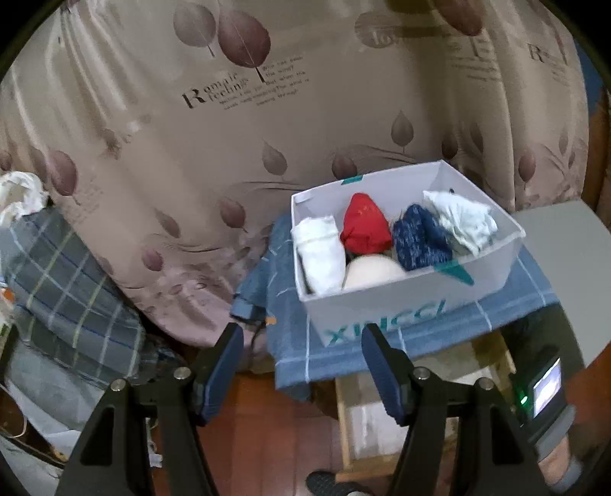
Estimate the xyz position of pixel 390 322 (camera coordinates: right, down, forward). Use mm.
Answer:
(112, 76, 277)

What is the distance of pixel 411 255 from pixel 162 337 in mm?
1013

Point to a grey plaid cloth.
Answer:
(71,281)

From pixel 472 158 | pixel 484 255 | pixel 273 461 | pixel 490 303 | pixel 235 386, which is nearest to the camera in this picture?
pixel 484 255

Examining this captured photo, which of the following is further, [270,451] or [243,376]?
[243,376]

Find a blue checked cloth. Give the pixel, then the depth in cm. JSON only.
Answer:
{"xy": [427, 339], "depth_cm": 25.9}

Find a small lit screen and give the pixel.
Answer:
[546,386]

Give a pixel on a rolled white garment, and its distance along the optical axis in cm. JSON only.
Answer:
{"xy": [319, 252], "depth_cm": 26.3}

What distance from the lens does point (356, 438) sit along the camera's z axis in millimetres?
369

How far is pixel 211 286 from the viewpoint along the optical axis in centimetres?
62.1

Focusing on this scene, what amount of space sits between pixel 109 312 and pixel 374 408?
2.834ft

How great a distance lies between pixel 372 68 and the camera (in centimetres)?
32.3

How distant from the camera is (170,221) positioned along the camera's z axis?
468 millimetres

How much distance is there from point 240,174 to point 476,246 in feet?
1.56

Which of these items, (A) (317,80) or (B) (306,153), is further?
(B) (306,153)

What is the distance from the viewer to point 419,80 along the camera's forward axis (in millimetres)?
330

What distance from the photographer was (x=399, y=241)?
27.4 centimetres

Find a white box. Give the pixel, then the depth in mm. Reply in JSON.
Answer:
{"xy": [404, 301], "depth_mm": 243}

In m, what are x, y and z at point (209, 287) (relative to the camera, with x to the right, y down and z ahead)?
(-0.262, 0.067, 0.624)

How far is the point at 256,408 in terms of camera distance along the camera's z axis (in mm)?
715

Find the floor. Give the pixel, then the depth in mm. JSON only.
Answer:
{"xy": [267, 439], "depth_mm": 622}

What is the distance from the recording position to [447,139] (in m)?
0.44

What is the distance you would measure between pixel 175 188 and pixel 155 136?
0.13 metres
